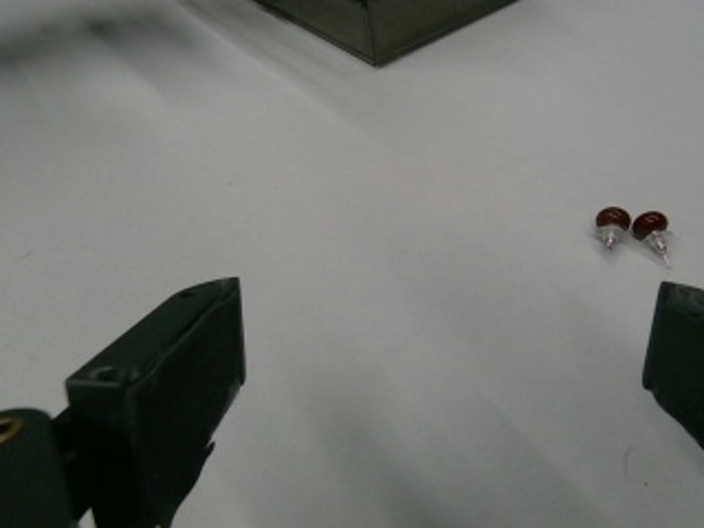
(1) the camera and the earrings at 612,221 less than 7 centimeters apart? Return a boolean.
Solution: false
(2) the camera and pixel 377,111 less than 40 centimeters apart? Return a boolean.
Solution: true
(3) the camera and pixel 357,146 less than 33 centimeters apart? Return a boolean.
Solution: true
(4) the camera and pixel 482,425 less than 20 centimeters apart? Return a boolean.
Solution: true
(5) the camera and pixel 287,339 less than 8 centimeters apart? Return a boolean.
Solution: false
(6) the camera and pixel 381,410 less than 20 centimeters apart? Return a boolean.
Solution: true
